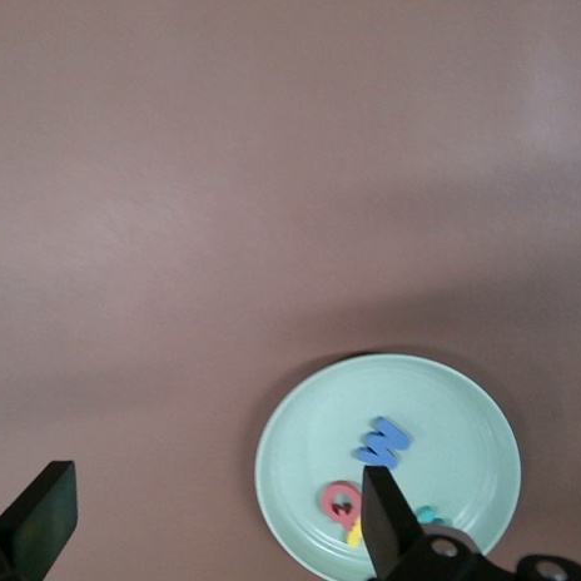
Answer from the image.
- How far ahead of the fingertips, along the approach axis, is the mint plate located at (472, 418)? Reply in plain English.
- That'd be 8.2 inches.
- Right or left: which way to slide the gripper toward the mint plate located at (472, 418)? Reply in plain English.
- Right, I think.
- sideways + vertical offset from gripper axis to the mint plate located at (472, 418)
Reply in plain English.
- You'd move 7.2 inches right and 1.7 inches down.
